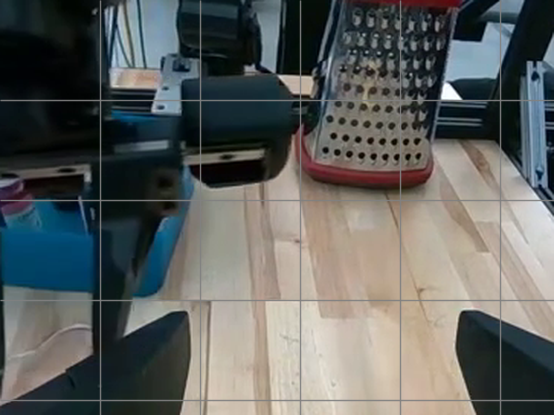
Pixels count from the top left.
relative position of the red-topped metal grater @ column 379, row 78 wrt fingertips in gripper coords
right 8.0 cm, up 4.2 cm, forward 40.0 cm
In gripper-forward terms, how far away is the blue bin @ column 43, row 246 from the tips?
approx. 23.7 cm
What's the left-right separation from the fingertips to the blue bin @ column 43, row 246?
left 18.5 cm
